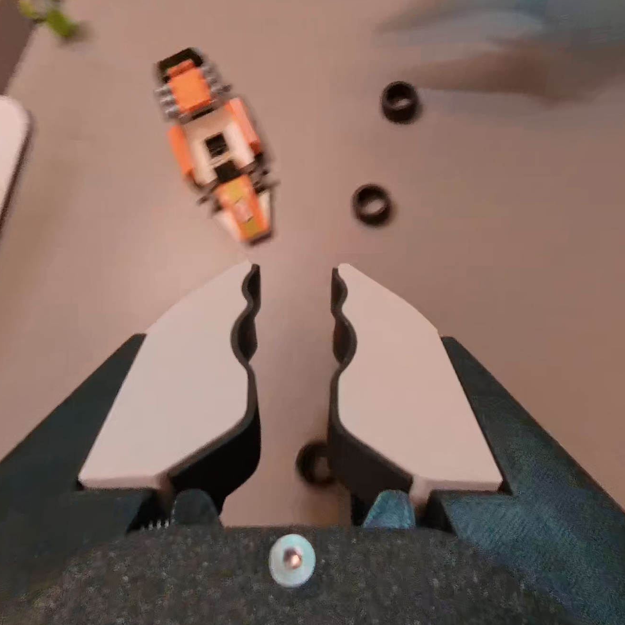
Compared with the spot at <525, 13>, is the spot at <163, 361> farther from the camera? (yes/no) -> no
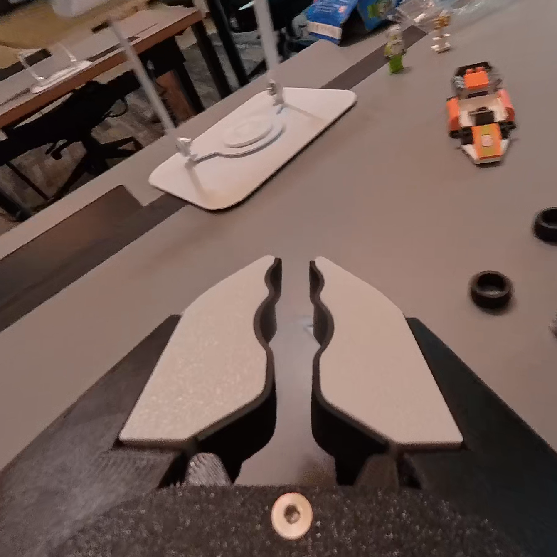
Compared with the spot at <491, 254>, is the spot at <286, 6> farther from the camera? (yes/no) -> yes
